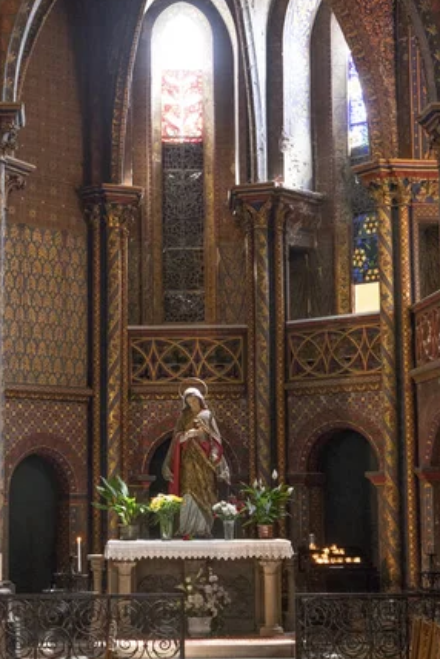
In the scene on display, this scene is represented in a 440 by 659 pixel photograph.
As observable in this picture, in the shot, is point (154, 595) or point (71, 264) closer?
point (154, 595)

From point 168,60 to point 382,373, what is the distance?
809cm

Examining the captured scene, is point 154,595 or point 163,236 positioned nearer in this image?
point 154,595

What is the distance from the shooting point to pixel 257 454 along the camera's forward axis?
964 inches

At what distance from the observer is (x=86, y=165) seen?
1003 inches

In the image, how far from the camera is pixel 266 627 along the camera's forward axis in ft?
60.5

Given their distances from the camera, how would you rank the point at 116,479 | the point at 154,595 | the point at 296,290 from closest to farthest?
1. the point at 154,595
2. the point at 116,479
3. the point at 296,290

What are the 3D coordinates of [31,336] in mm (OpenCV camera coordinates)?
(-3134, 115, 24059)

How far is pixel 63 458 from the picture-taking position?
24104 mm

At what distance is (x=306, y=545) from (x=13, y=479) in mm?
4990

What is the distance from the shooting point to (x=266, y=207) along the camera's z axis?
24914 mm

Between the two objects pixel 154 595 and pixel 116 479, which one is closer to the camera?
pixel 154 595

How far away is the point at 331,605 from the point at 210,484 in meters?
4.41

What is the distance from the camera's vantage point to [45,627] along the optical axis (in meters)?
16.8

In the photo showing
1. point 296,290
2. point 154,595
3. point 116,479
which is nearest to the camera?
point 154,595

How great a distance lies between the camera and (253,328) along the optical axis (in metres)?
24.8

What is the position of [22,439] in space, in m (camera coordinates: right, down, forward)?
(-3.22, 1.79, 23.56)

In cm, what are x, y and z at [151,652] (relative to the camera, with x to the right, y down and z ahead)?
(-80, 376, 1690)

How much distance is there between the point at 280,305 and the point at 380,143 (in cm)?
342

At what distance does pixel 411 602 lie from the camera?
16.3 metres

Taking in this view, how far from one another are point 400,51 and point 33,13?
781 cm

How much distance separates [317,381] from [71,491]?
4.51 m

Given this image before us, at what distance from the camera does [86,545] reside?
2411 centimetres
